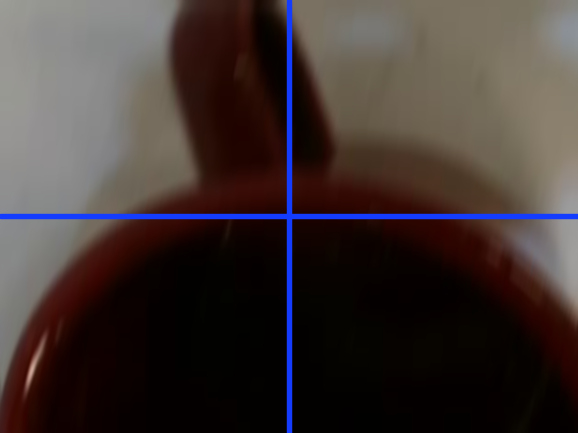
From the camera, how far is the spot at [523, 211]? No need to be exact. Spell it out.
twenty-four centimetres
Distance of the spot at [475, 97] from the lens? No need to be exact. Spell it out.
twenty-four centimetres
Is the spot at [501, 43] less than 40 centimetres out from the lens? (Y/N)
Y
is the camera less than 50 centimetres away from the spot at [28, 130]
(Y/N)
Y
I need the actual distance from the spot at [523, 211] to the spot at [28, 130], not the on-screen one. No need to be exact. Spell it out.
twelve centimetres
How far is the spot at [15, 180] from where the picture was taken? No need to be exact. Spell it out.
twenty-seven centimetres
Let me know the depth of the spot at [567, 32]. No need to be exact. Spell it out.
twenty-four centimetres
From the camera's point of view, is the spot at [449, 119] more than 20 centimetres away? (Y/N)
Y
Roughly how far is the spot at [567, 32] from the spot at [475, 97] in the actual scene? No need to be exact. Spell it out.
two centimetres
